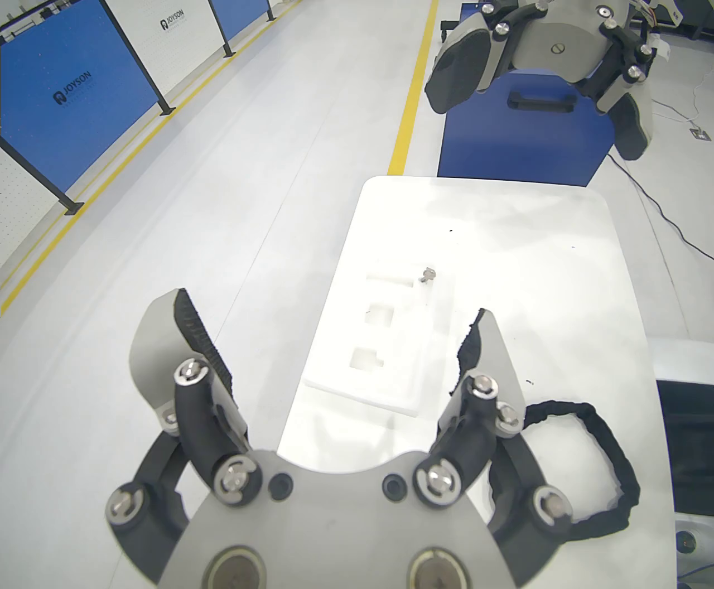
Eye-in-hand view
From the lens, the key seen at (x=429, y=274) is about 52.1 cm away.
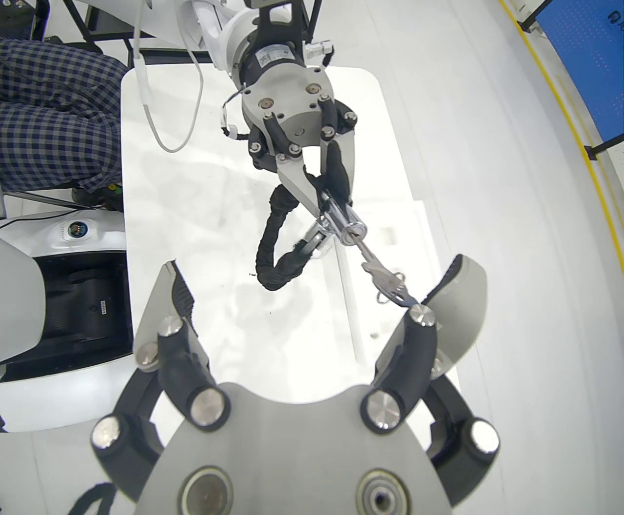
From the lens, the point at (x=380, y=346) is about 42.9 cm away.
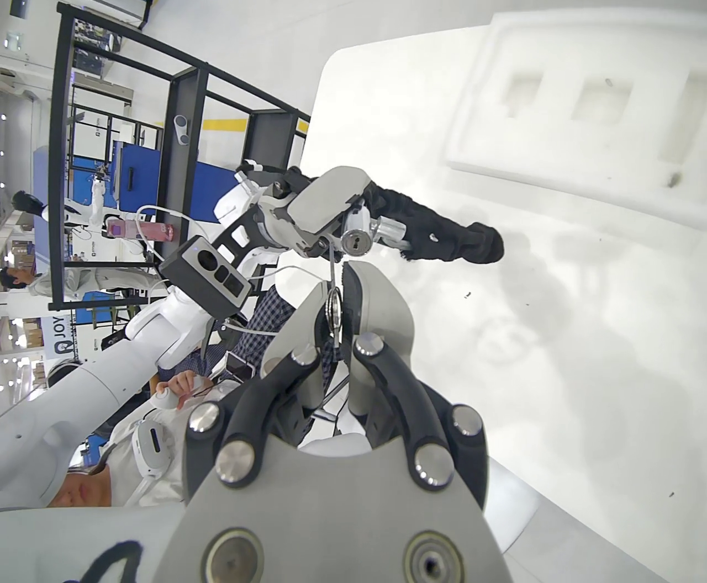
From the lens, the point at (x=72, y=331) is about 387.7 cm away.
